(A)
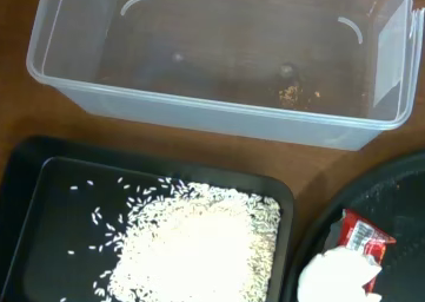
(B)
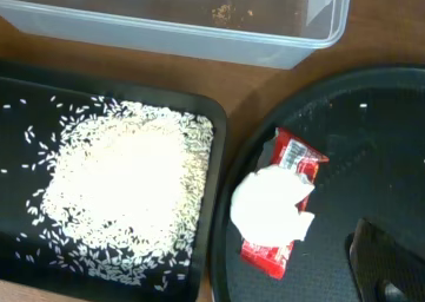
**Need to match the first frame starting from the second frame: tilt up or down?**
up

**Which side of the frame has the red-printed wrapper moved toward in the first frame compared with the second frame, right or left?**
right

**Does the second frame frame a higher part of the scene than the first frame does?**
no

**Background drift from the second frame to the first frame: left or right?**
right

